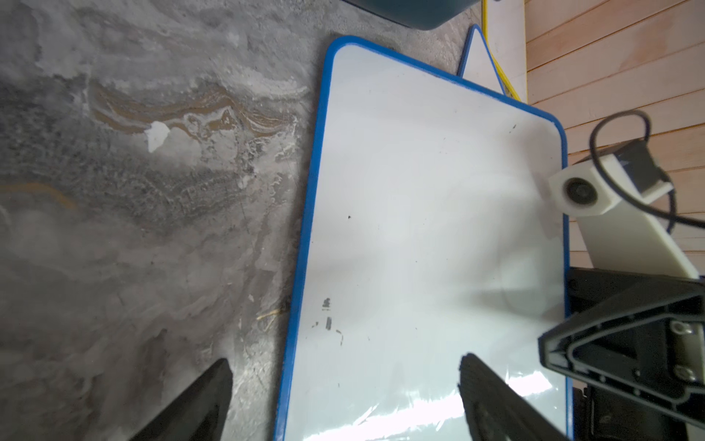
(1) does the gripper need to shift right to line up with the blue-rimmed whiteboard at pixel (x=431, y=264)
Solution: Yes.
(2) How far does the arm still need to advance before the fingertips are even with the blue-rimmed whiteboard at pixel (x=431, y=264)? A rough figure will do.
Solution: About 3 inches, forward only.
